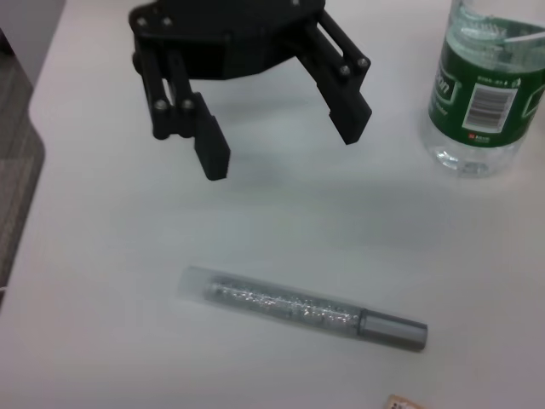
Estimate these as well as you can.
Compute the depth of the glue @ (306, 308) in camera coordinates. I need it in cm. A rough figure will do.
It's roughly 26 cm from the lens.
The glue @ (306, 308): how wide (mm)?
Just about 16 mm.
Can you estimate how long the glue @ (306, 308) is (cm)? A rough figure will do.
Maybe 13 cm.
